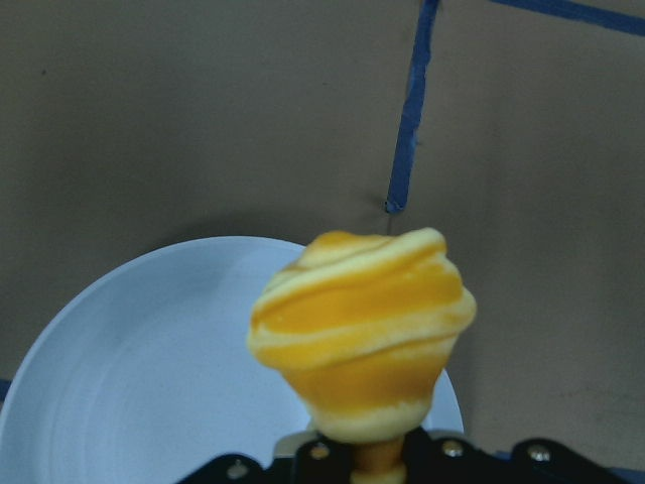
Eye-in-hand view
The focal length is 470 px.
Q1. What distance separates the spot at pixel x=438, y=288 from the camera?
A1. 0.130 m

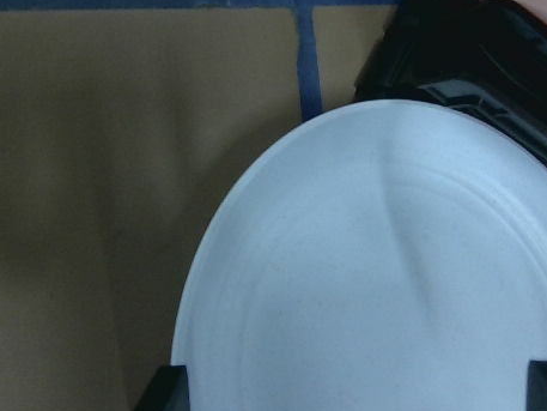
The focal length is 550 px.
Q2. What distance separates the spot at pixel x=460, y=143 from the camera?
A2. 0.209 m

